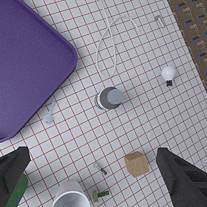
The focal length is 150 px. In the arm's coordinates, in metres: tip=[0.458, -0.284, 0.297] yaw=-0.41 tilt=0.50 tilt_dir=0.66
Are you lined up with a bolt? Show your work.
Bolt: pixel (99, 168)
Where the gripper would land: (73, 126)
Offset right in the image ≈ 0.064 m
Offset up in the image ≈ -0.103 m
Image right, in the arm's axes = (cos(yaw), sin(yaw)) = (cos(-0.41), sin(-0.41)) = (0.917, -0.399)
Image up, in the arm's axes = (-sin(yaw), cos(yaw)) = (0.399, 0.917)
Move = offset right * image right + offset up * image up = 0.064 * (0.917, -0.399) + (-0.103) * (0.399, 0.917) = (0.018, -0.120) m
Goal = tip + move = (0.458, -0.284) + (0.018, -0.120) = (0.476, -0.404) m
Distance to move = sqrt(0.018^2 + (-0.120)^2) = 0.121 m
Lined up (within 0.02 m)? 0.121 >= 0.02, so no
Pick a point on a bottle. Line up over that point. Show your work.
Bottle: pixel (109, 99)
Where the gripper would land: (73, 126)
Offset right in the image ≈ 0.062 m
Offset up in the image ≈ 0.060 m
Image right, in the arm's axes = (cos(yaw), sin(yaw)) = (cos(-0.41), sin(-0.41)) = (0.917, -0.399)
Image up, in the arm's axes = (-sin(yaw), cos(yaw)) = (0.399, 0.917)
Move = offset right * image right + offset up * image up = 0.062 * (0.917, -0.399) + 0.060 * (0.399, 0.917) = (0.081, 0.030) m
Goal = tip + move = (0.458, -0.284) + (0.081, 0.030) = (0.539, -0.254) m
Distance to move = sqrt(0.081^2 + 0.030^2) = 0.086 m
Lined up to begin with (within 0.02 m)? 0.086 >= 0.02, so no
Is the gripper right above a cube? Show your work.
Cube: pixel (136, 164)
Where the gripper would land: (73, 126)
Offset right in the image ≈ 0.147 m
Offset up in the image ≈ -0.089 m
Image right, in the arm's axes = (cos(yaw), sin(yaw)) = (cos(-0.41), sin(-0.41)) = (0.917, -0.399)
Image up, in the arm's axes = (-sin(yaw), cos(yaw)) = (0.399, 0.917)
Move = offset right * image right + offset up * image up = 0.147 * (0.917, -0.399) + (-0.089) * (0.399, 0.917) = (0.099, -0.140) m
Goal = tip + move = (0.458, -0.284) + (0.099, -0.140) = (0.557, -0.424) m
Distance to move = sqrt(0.099^2 + (-0.140)^2) = 0.171 m
Lined up (within 0.02 m)? 0.171 >= 0.02, so no
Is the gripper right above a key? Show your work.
Key: pixel (49, 116)
Where the gripper would land: (73, 126)
Offset right in the image ≈ -0.057 m
Offset up in the image ≈ 0.025 m
Image right, in the arm's axes = (cos(yaw), sin(yaw)) = (cos(-0.41), sin(-0.41)) = (0.917, -0.399)
Image up, in the arm's axes = (-sin(yaw), cos(yaw)) = (0.399, 0.917)
Move = offset right * image right + offset up * image up = -0.057 * (0.917, -0.399) + 0.025 * (0.399, 0.917) = (-0.042, 0.046) m
Goal = tip + move = (0.458, -0.284) + (-0.042, 0.046) = (0.416, -0.238) m
Distance to move = sqrt((-0.042)^2 + 0.046^2) = 0.062 m
Lined up (within 0.02 m)? 0.062 >= 0.02, so no
